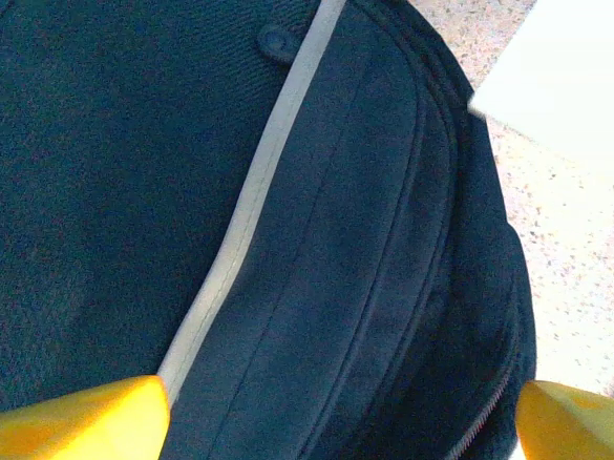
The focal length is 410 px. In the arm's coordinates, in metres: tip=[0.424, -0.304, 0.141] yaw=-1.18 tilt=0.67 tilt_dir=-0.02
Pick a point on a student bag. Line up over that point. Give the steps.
Student bag: pixel (345, 264)
Where the gripper would land: (296, 367)
Gap right in the image ≈ 0.017 m
Gap up in the image ≈ 0.037 m
Image right, in the arm's axes = (cos(yaw), sin(yaw)) = (cos(-1.18), sin(-1.18)) = (0.381, -0.925)
Image up, in the arm's axes = (-sin(yaw), cos(yaw)) = (0.925, 0.381)
Move = gap right × image right + gap up × image up = 0.017 × (0.381, -0.925) + 0.037 × (0.925, 0.381) = (0.041, -0.002) m
Goal = tip + move = (0.424, -0.304) + (0.041, -0.002) = (0.465, -0.306) m
Distance to move = √(0.041² + (-0.002)²) = 0.041 m
Already lined up (within 0.02 m)? 0.041 ≥ 0.02, so no
